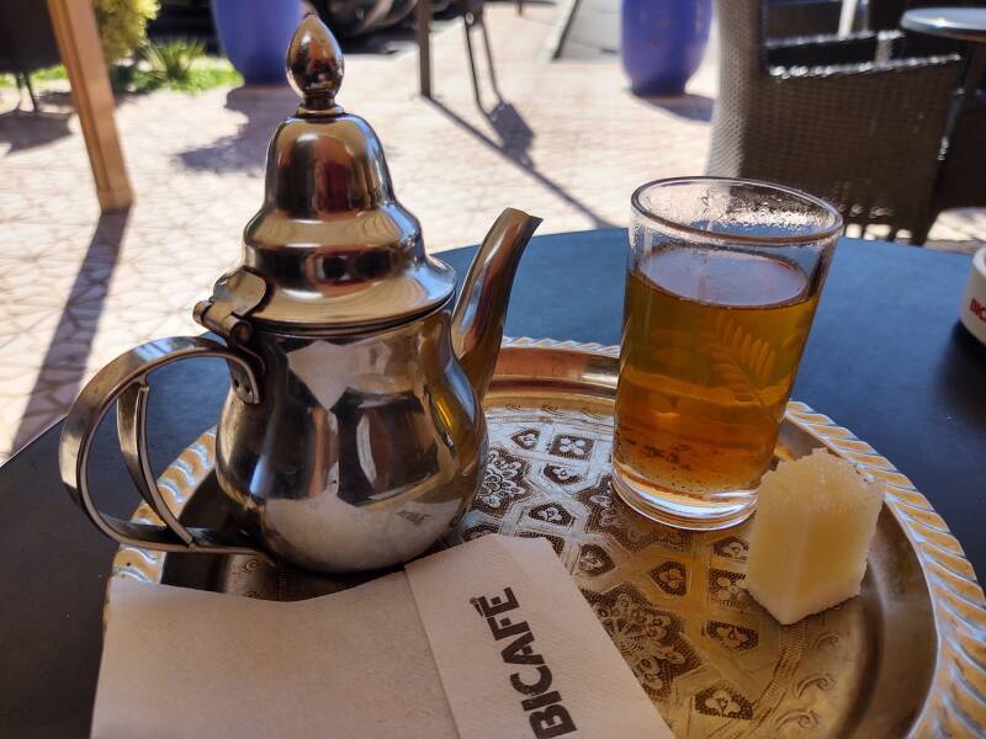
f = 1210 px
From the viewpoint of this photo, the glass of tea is 36.7 centimetres away.
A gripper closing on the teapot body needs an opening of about 7.4 centimetres.
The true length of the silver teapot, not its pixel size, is 14.3 centimetres.
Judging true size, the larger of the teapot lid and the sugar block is the teapot lid.
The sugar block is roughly 3.4 centimetres across.
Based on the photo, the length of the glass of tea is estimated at 11.0 centimetres.
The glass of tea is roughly 5.6 centimetres across.
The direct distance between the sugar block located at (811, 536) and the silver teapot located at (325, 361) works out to 14.6 centimetres.
